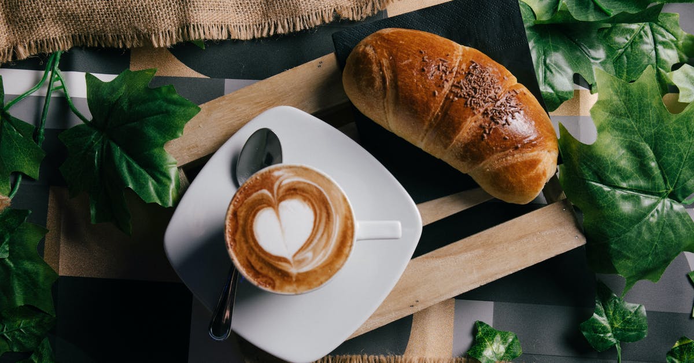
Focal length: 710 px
### Estimate the distance between the camera and the wooden serving tray. Reply in plain English.
From the viewpoint of this photo, the wooden serving tray is 49.7 cm away.

### 20 cm: is the bread roll farther than that from the camera? Yes or no?
yes

### what depth is the cup of coffee at (295, 228) at
Reply in plain English.
The picture puts the cup of coffee at (295, 228) at a depth of 44.1 cm.

### depth from camera for the white square saucer
Reply in plain English.
In camera coordinates, the white square saucer has a depth of 47.9 cm.

### Could you estimate how far the spot at (111, 140) is from the camera? Reply in plain English.
The distance between the lens and the spot at (111, 140) is 49.0 cm.

### Check whether the distance from the camera to the spot at (203, 254) exceeds 20 cm. Yes or no?
yes

### How far is the spot at (627, 0) from where the picture was taken? Reply in plain English.
The picture puts the spot at (627, 0) at a depth of 53.1 cm.

### Range to the spot at (80, 302)? Reply in plain English.
The estimated depth of the spot at (80, 302) from the camera is 52.9 cm.

